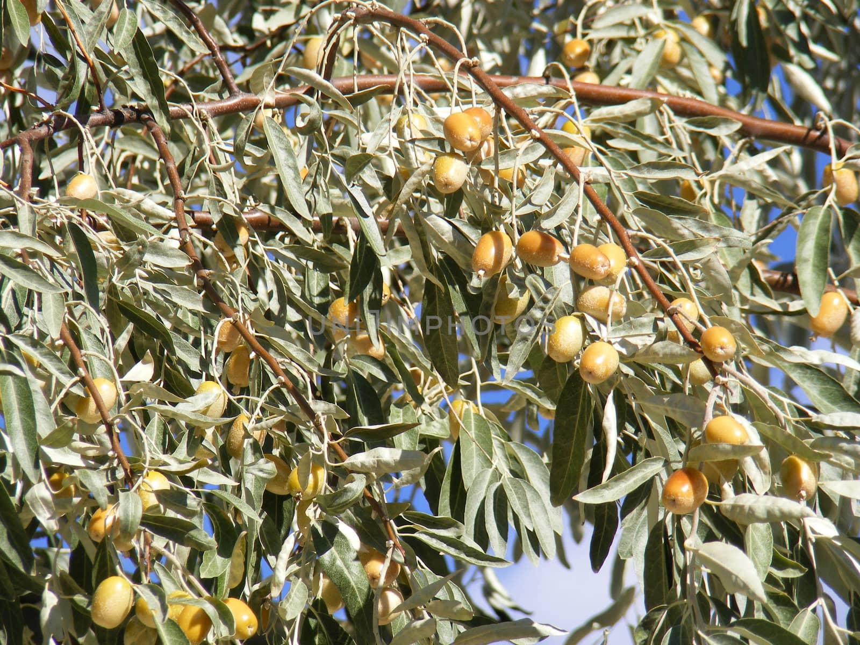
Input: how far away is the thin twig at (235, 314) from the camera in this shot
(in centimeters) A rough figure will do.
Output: 42 cm
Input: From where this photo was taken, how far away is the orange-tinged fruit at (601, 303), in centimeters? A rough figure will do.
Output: 38 cm
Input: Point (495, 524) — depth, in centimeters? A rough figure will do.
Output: 43 cm
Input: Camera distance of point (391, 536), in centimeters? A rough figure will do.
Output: 41 cm
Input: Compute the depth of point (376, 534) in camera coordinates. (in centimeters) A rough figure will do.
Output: 41 cm
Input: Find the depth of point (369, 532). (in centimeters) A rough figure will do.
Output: 41 cm
